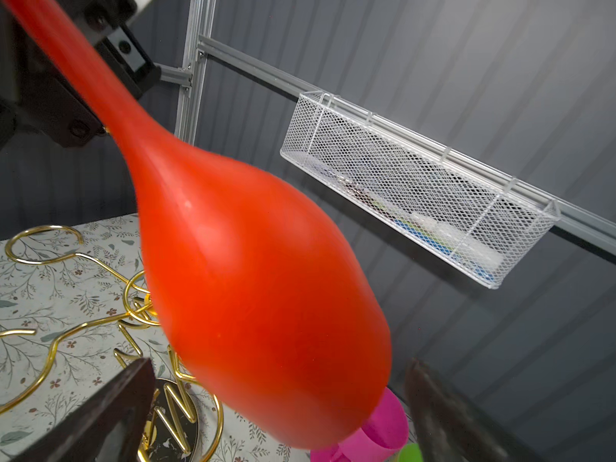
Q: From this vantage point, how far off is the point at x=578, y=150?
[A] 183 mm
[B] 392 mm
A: [B]
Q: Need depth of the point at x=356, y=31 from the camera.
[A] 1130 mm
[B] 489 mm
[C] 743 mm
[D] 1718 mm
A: [B]
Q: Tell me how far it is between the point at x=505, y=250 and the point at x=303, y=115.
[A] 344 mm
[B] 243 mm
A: [A]
